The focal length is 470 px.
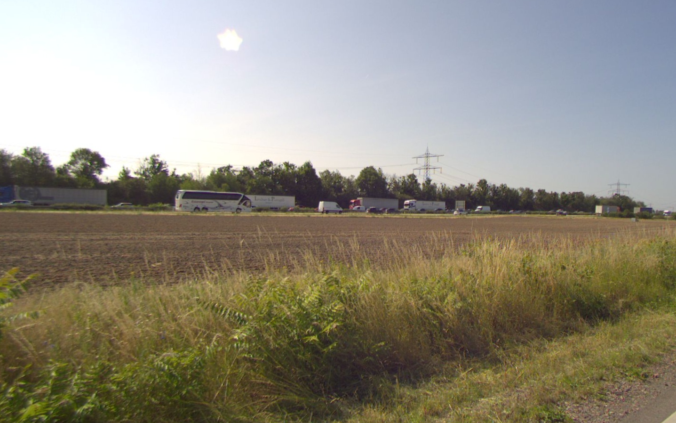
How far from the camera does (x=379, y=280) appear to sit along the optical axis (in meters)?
6.98

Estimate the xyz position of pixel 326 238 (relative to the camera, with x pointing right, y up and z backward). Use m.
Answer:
(-0.55, -1.33, -24.24)

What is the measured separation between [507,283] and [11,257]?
12168mm

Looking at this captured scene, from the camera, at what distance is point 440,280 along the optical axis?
635 centimetres

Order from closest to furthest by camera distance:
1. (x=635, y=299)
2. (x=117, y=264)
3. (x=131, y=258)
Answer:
1. (x=635, y=299)
2. (x=117, y=264)
3. (x=131, y=258)

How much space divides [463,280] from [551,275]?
1470mm

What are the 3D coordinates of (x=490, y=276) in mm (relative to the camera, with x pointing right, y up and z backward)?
(2091, -857, -6225)

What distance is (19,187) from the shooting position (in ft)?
276

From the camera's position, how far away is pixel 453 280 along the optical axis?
639cm

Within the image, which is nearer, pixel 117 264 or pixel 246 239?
pixel 117 264

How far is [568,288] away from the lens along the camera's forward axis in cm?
710

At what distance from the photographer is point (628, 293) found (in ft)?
27.9

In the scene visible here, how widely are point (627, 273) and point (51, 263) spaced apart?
13032mm

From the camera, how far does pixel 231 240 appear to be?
2094 cm

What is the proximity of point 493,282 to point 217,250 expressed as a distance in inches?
435

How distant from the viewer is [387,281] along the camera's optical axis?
6.98 m

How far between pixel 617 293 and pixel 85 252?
1368 centimetres

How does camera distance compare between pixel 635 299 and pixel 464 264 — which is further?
pixel 635 299

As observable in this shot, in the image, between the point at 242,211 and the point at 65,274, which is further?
the point at 242,211

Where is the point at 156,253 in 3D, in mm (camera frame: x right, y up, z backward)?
(-5408, -1215, -14498)

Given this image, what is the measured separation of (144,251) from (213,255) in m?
2.38

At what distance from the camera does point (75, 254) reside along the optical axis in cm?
1350

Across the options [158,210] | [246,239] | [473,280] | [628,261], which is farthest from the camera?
[158,210]
